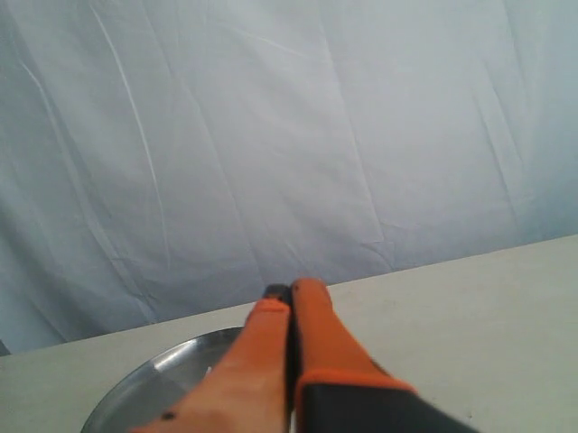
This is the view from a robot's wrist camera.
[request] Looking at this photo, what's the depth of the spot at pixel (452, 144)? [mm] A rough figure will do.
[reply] About 774 mm.
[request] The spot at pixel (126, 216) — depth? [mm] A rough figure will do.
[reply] About 868 mm.
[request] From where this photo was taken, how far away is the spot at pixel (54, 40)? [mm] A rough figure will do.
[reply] About 775 mm.
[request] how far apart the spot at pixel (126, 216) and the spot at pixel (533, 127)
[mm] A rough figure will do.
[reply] About 750 mm.
